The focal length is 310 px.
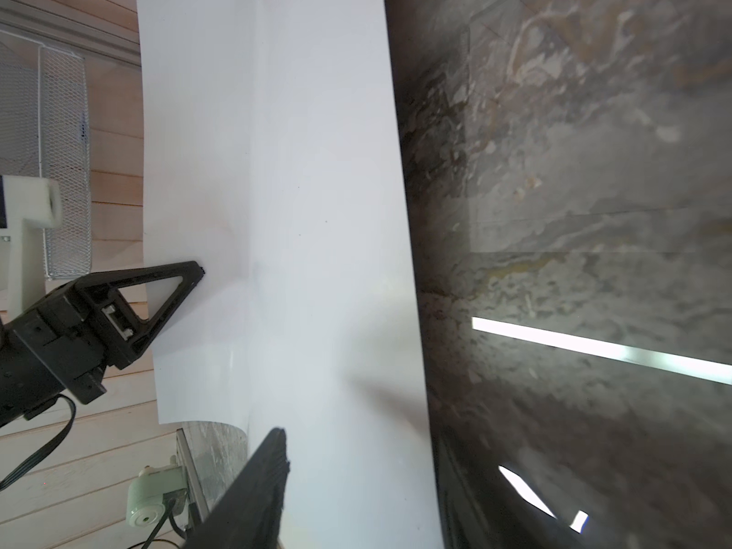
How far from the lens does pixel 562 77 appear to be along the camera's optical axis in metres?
0.074

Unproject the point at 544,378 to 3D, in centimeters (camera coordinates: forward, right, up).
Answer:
(7.9, 4.5, -2.5)

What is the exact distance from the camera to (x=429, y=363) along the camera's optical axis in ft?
0.355

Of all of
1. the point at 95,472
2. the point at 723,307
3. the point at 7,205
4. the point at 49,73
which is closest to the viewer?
the point at 723,307

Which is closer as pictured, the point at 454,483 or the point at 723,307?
the point at 723,307

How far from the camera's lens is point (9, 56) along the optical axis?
0.417 metres

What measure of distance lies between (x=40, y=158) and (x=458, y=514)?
0.679 m

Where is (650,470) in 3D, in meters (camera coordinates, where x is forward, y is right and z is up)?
(0.064, 0.058, -0.037)

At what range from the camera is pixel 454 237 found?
3.89 inches

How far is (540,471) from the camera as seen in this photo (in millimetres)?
81

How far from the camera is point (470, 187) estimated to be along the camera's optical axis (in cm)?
9.4

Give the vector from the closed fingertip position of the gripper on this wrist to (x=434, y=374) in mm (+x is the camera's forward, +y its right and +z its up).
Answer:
(12, 27, 17)

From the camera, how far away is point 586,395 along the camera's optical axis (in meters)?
0.072

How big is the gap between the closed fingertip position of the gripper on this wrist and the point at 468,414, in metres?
0.036

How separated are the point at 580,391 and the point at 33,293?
0.980 ft

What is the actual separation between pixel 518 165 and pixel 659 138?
0.027m

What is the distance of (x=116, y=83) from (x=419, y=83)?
736mm

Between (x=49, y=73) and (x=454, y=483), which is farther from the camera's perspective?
(x=49, y=73)

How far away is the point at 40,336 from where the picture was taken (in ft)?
0.591

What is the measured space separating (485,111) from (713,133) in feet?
0.157

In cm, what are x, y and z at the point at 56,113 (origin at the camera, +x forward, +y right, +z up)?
(45.6, -47.5, 23.2)

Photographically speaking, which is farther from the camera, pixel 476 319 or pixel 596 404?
pixel 476 319

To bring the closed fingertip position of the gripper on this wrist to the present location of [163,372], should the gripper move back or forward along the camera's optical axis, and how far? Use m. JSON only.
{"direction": "forward", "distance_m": 0.172}

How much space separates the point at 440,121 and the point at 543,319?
2.60 inches

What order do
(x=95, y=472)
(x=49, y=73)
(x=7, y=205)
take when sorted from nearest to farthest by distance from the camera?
1. (x=7, y=205)
2. (x=49, y=73)
3. (x=95, y=472)

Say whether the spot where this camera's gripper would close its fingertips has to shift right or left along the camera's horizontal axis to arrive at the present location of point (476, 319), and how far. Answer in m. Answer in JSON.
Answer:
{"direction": "right", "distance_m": 0.036}

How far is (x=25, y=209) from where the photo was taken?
7.47 inches
